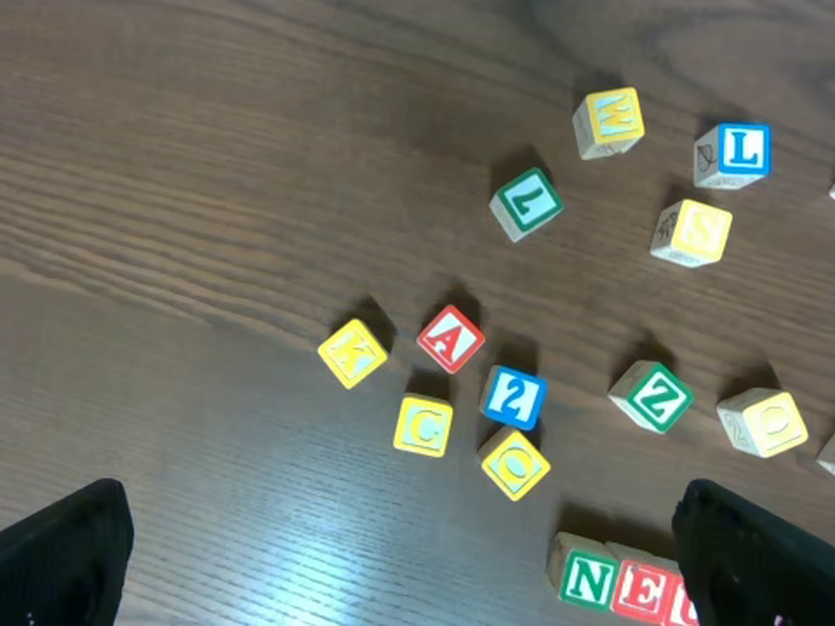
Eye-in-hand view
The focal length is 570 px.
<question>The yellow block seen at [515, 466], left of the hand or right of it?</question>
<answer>right</answer>
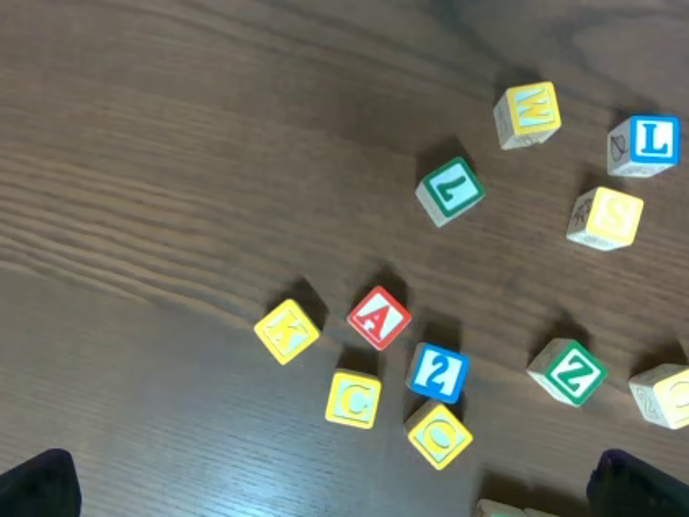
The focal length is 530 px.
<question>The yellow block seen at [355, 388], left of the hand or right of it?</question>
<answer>right</answer>
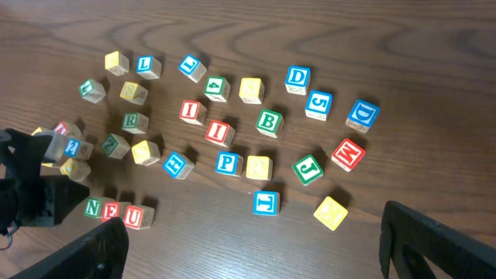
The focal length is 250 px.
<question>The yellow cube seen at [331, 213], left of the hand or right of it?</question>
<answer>right</answer>
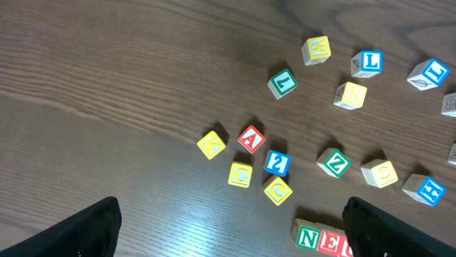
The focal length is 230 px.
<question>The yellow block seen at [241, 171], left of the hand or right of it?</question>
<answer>right</answer>
